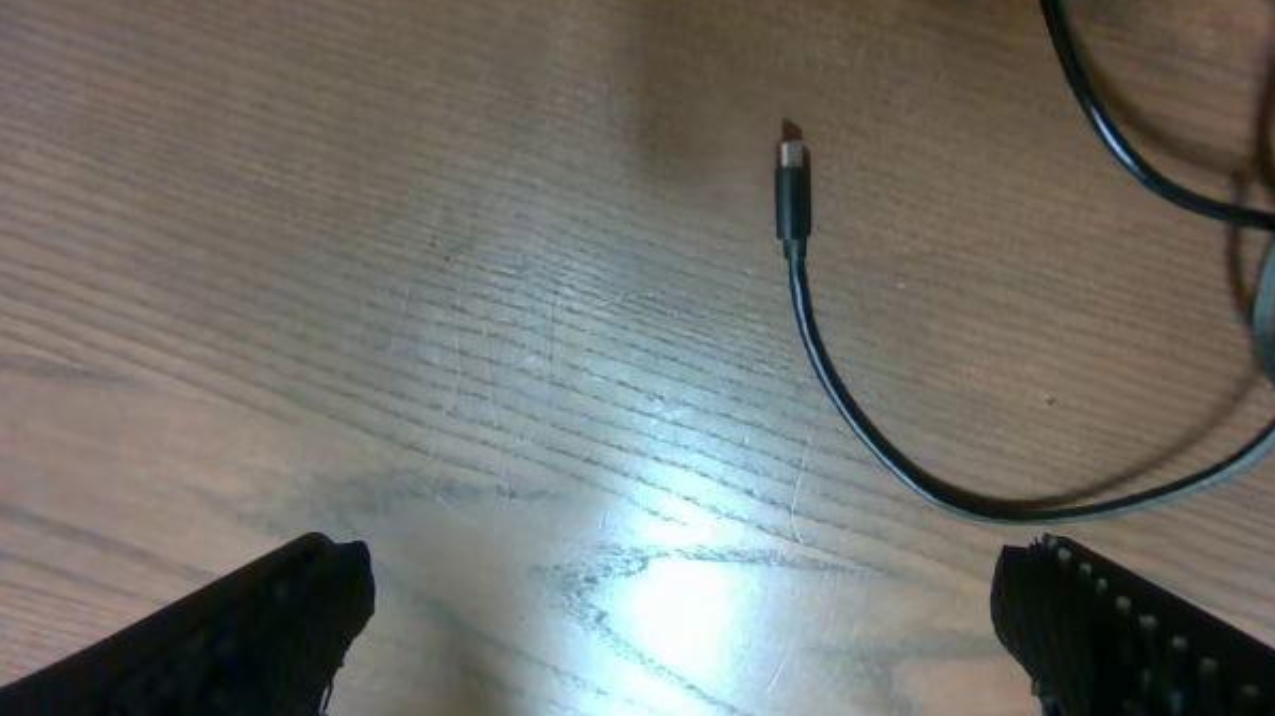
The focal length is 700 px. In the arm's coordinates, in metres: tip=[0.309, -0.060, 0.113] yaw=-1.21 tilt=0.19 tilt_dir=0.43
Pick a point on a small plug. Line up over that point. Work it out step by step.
Small plug: at (792, 167)
Going straight down, the gripper lands at: (689, 334)
Offset right in the image ≈ 0.029 m
Offset up in the image ≈ 0.050 m
Image right, in the arm's axes = (cos(yaw), sin(yaw)) = (cos(-1.21), sin(-1.21)) = (0.353, -0.936)
Image up, in the arm's axes = (-sin(yaw), cos(yaw)) = (0.936, 0.353)
Move = offset right × image right + offset up × image up = 0.029 × (0.353, -0.936) + 0.050 × (0.936, 0.353) = (0.057, -0.009) m
Target = tip + move = (0.309, -0.060) + (0.057, -0.009) = (0.366, -0.069) m
Length of the move = √(0.057² + (-0.009)²) = 0.058 m
Lined up to begin with (within 0.02 m)? 0.058 ≥ 0.02, so no
